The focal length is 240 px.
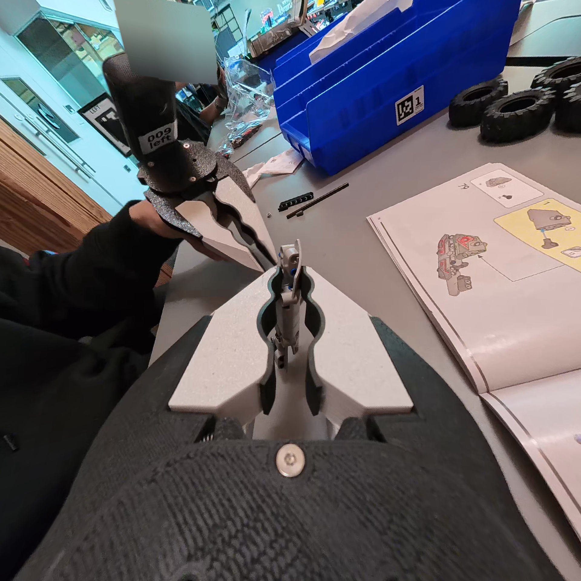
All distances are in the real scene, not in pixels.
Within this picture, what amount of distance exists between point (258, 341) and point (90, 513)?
5.2 cm

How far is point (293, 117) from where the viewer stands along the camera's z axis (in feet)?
1.53

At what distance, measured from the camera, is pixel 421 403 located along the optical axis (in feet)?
0.21

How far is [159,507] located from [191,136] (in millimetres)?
1574

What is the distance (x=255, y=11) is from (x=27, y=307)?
19.940 feet

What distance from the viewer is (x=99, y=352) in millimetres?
304

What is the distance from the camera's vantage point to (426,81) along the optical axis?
31.5 centimetres

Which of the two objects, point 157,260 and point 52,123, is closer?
point 157,260

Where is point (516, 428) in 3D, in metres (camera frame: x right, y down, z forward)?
(0.104, 0.064, 0.112)

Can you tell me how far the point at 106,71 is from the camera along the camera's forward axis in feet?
0.52

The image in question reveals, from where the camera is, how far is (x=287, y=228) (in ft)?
1.10

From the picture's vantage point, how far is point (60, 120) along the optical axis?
3315 mm

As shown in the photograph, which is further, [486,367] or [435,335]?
[435,335]

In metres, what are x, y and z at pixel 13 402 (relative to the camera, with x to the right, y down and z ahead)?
(-0.239, 0.096, 0.211)

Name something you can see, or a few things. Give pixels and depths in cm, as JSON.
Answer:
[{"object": "thin black axle rod", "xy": [317, 200], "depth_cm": 34.2}, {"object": "short black holed beam", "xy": [295, 202], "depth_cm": 36.5}, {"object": "open paper instruction booklet", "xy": [503, 314], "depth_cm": 14.8}, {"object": "rigid blue plastic bin", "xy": [393, 103], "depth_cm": 32.3}, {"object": "smooth grey matt worktop", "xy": [393, 188], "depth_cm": 28.7}]

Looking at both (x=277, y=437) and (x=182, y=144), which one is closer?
(x=277, y=437)

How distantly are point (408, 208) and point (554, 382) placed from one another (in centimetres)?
18.6

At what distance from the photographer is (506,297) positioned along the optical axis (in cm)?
15.4
